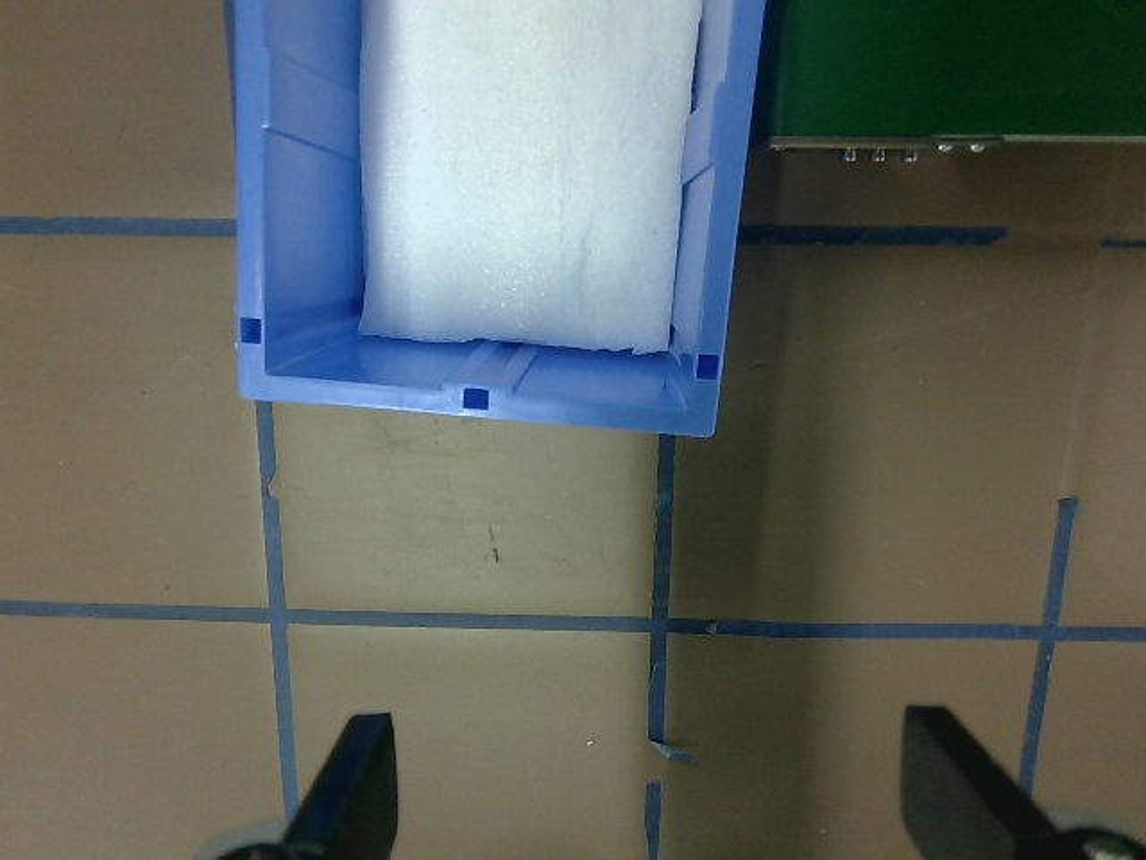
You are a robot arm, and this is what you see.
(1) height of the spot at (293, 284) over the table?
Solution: ~103 millimeters.
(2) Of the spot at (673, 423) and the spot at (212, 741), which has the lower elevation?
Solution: The spot at (212, 741).
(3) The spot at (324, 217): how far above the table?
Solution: ~71 millimeters.
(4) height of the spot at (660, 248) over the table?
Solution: ~30 millimeters.
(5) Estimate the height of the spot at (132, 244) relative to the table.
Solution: ~0 millimeters.
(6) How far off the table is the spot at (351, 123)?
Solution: ~38 millimeters.
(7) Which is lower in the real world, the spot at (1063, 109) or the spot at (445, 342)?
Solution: The spot at (445, 342).
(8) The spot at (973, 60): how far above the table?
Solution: ~73 millimeters.
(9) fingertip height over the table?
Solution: ~335 millimeters.
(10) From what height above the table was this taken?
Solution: ~478 millimeters.
